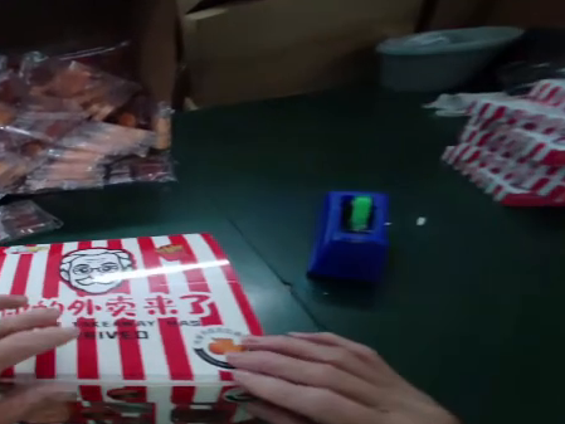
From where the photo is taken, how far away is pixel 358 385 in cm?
25.6

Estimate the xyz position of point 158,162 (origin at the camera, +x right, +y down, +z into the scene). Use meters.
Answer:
(-0.204, -0.142, 0.848)

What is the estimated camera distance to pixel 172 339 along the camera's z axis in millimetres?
268

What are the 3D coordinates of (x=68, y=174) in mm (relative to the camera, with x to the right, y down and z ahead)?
(-352, -117, 745)

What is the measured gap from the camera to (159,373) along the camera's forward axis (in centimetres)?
24.3

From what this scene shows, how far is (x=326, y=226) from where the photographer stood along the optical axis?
0.594 meters

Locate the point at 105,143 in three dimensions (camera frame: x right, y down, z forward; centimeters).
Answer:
(-28.2, -18.8, 76.4)

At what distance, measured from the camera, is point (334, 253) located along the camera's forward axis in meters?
0.543

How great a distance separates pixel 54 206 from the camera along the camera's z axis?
0.762 m

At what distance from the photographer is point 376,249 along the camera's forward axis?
0.551 m

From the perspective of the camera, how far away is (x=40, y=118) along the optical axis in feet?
2.506

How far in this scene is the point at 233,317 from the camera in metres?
0.301
